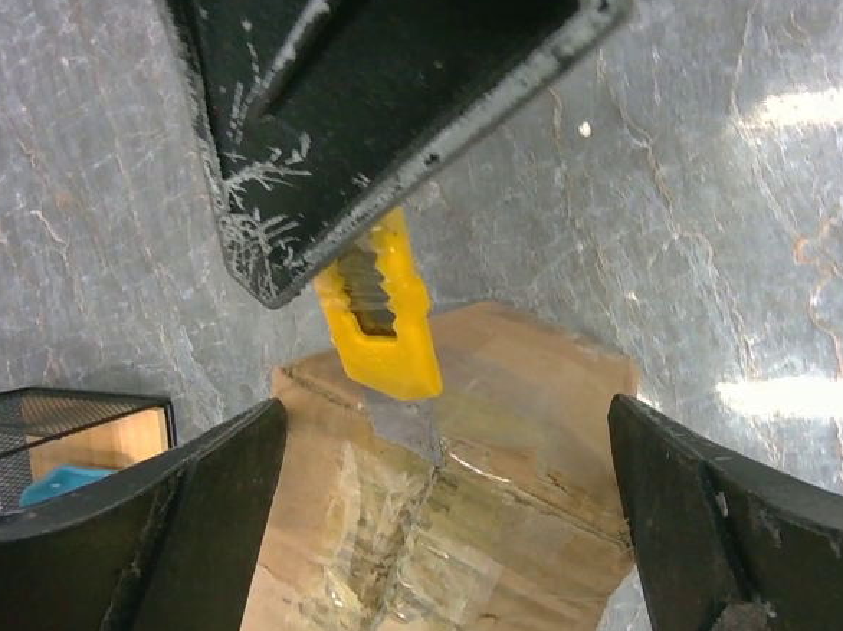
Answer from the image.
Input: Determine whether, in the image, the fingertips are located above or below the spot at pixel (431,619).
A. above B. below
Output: A.
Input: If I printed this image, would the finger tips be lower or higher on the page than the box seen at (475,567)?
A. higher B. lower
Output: A.
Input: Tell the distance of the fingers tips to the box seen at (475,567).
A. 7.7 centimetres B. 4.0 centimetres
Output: B.
